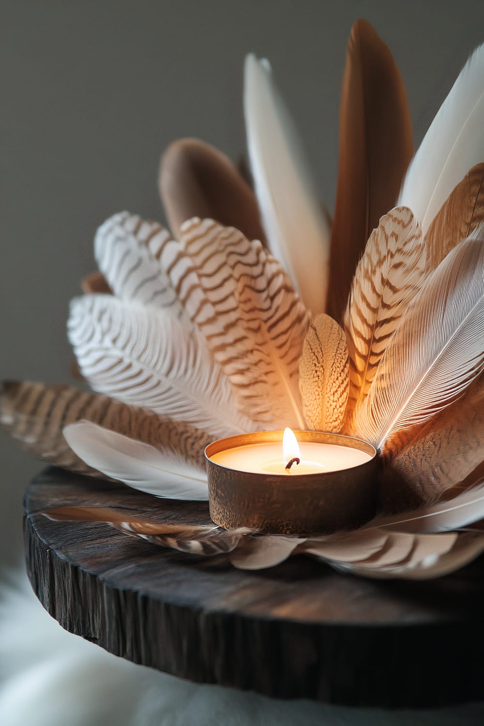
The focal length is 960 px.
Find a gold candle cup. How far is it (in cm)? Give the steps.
Position in the image: (292, 491)
Edges: (208, 489), (376, 491)
Size in pixels = sqrt((376 - 208)^2 + (491 - 489)^2) = 168 px
Actual size: about 4.0 cm
Depth = focal length * actual size / size in pixels = 960 * 4.0 / 168 = 22.9 cm
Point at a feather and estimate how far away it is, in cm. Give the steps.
Position in the image: (366, 155)
Edges: (338, 320), (373, 28)
Size in pixels = sqrt((373 - 338)^2 + (320 - 28)^2) = 294 px
Actual size: about 8.5 cm
Depth = focal length * actual size / size in pixels = 960 * 8.5 / 294 = 27.8 cm
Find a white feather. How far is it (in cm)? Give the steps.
Position in the image: (285, 187)
Edges: (250, 54), (318, 311)
Size in pixels = sqrt((318 - 250)^2 + (311 - 54)^2) = 266 px
Actual size: about 8.2 cm
Depth = focal length * actual size / size in pixels = 960 * 8.2 / 266 = 29.6 cm
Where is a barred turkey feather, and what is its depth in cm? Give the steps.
Position in the image: (381, 294)
Edges: (347, 412), (405, 208)
Size in pixels = sqrt((405 - 347)^2 + (412 - 208)^2) = 212 px
Actual size: about 5.4 cm
Depth = focal length * actual size / size in pixels = 960 * 5.4 / 212 = 24.5 cm
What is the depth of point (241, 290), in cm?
27.0
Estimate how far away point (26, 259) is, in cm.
36.8
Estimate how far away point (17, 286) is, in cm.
37.1
